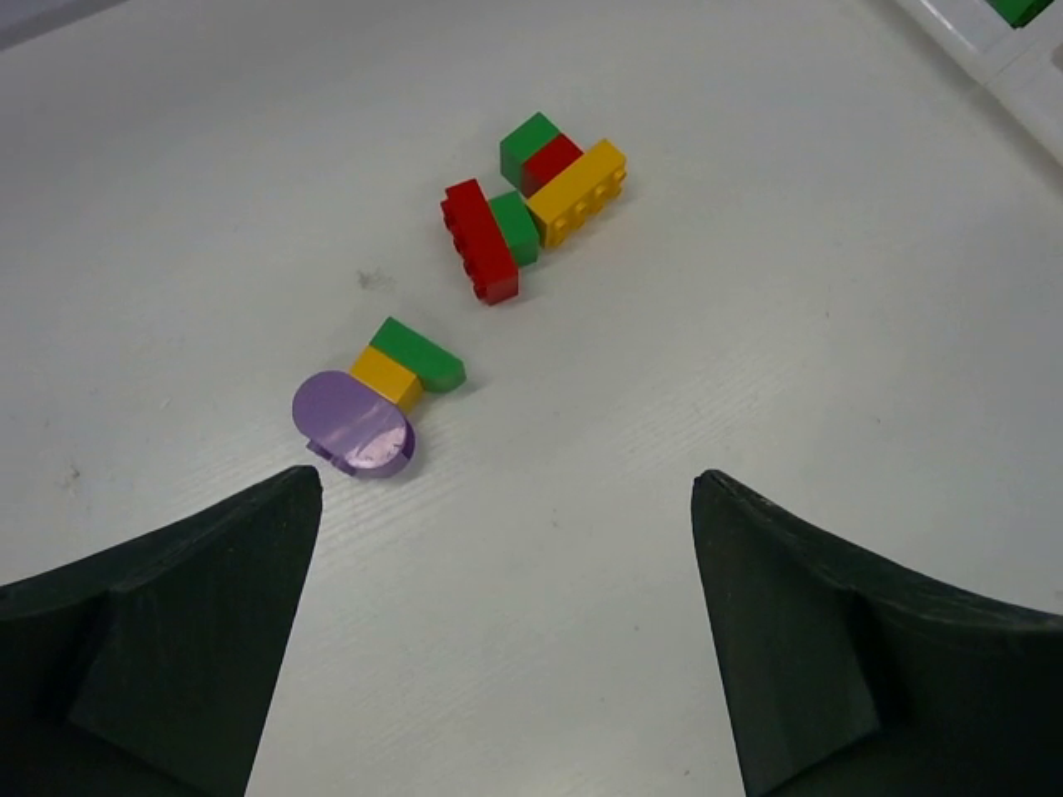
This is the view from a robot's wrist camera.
Along the camera's viewing axis, the green brick seen at column 515, row 223 is 35.9 centimeters out.
To grasp the yellow brick seen at column 588, row 183, the gripper must open about 3.0 centimeters.
The depth of the yellow brick seen at column 588, row 183 is 36.5 centimeters.
